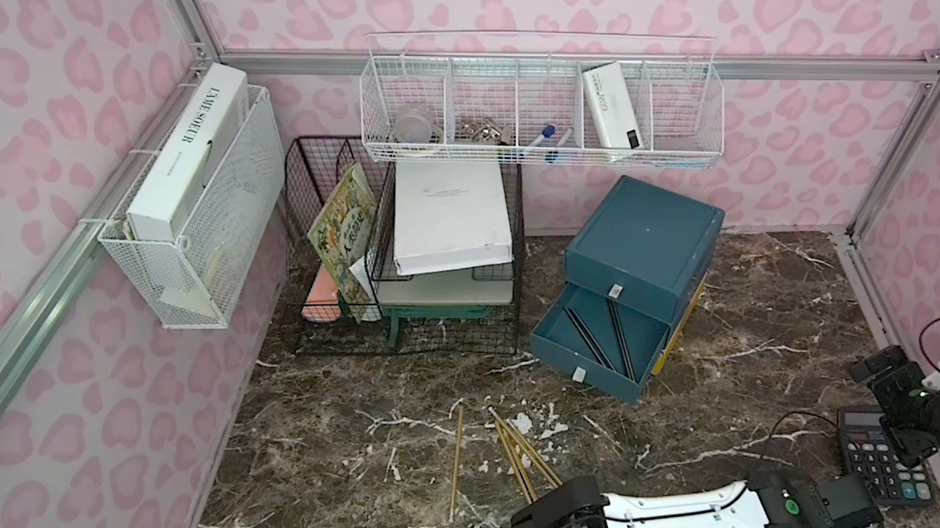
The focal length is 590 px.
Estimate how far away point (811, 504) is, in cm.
65.7
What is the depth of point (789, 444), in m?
0.936
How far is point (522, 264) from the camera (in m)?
1.177
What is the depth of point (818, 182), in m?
1.185
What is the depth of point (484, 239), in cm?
87.7
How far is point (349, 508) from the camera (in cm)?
87.7
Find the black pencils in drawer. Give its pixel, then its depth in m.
(594, 348), 0.951 m
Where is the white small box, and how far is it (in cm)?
(606, 84), 92.6 cm
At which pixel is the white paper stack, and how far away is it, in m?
(451, 219), 0.907 m
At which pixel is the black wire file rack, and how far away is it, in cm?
(383, 256), 94.9 cm
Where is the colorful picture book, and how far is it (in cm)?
(340, 234), 100.0 cm
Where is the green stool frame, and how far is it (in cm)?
(394, 313), 97.7 cm
